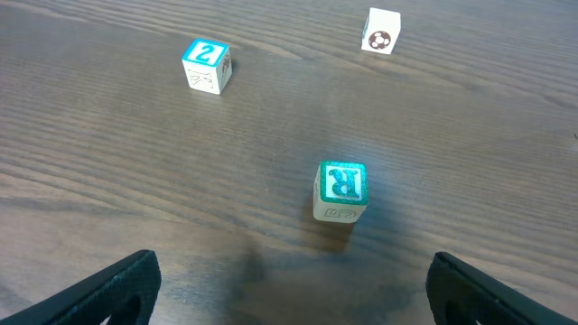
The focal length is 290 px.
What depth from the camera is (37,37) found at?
28.0 cm

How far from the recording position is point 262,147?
231 mm

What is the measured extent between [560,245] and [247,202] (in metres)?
0.22

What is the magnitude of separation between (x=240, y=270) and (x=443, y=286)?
127 millimetres

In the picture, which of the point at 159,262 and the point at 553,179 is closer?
the point at 159,262

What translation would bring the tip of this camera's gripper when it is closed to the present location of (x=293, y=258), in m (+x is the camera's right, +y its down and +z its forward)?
(0.003, 0.028, 0.093)

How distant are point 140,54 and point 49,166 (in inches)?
5.08

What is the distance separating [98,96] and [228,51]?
0.12 metres

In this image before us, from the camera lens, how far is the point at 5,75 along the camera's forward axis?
0.25 m

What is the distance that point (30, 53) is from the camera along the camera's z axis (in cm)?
26.8

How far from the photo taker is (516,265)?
7.68 inches

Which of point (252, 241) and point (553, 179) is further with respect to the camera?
point (553, 179)

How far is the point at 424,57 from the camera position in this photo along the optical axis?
30.3cm

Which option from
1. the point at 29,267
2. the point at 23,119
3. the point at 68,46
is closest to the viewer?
the point at 29,267

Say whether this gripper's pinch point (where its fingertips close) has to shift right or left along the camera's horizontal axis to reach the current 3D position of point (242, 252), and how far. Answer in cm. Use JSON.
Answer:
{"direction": "left", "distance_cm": 3.0}

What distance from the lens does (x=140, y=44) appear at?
284mm

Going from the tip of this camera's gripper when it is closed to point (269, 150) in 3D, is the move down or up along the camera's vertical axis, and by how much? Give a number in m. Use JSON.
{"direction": "up", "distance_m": 0.044}

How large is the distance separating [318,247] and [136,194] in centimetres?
13.0

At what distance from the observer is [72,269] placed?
0.18m

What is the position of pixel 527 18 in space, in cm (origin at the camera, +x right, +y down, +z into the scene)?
(29.1, -17.8, 35.7)

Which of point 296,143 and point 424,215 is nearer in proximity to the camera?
point 424,215

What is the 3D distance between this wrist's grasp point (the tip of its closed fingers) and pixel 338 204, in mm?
90

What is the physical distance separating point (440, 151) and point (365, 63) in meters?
0.11

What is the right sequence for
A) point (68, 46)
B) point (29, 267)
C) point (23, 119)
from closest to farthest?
point (29, 267), point (23, 119), point (68, 46)

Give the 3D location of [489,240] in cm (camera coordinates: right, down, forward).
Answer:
(13.9, 5.4, 20.3)

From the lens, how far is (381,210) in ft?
0.69

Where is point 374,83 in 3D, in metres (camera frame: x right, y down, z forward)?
(0.079, -0.075, 0.278)
